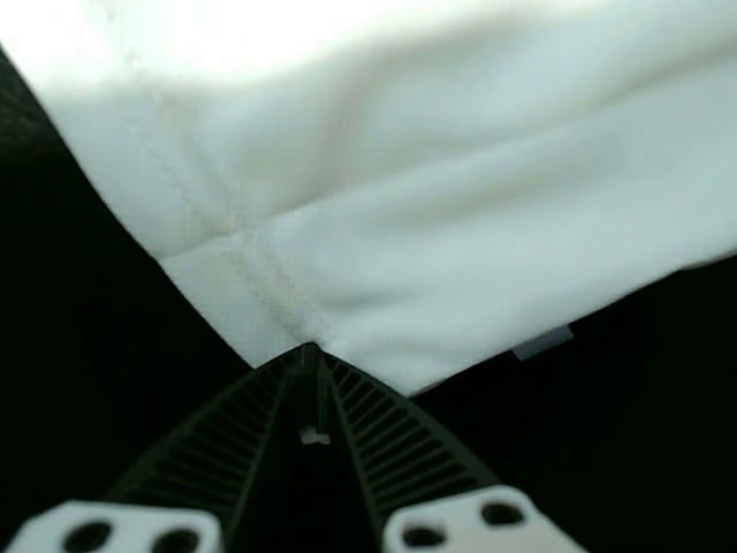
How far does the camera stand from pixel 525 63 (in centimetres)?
13.3

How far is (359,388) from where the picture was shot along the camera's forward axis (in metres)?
0.12

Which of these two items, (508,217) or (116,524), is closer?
(116,524)

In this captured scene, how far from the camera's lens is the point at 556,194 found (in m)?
0.14

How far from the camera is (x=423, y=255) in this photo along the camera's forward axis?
14.5cm

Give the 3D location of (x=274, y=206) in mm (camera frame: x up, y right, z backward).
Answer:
(16, -21, -137)

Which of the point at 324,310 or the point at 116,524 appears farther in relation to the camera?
the point at 324,310

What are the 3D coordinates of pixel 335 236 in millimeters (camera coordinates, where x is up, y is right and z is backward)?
(9, -5, -141)

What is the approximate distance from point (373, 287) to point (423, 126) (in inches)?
1.77

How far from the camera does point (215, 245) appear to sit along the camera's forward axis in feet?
0.45

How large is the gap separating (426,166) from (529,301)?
48 mm

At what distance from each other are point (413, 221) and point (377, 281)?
0.063 ft

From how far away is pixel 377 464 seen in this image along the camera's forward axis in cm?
9.8

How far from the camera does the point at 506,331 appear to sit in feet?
0.49

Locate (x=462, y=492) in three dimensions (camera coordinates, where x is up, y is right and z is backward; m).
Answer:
(-0.038, 0.018, -0.090)

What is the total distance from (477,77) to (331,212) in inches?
1.98

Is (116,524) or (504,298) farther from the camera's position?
(504,298)

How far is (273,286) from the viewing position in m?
0.14

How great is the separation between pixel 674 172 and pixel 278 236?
0.11m

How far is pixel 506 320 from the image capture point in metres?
0.15
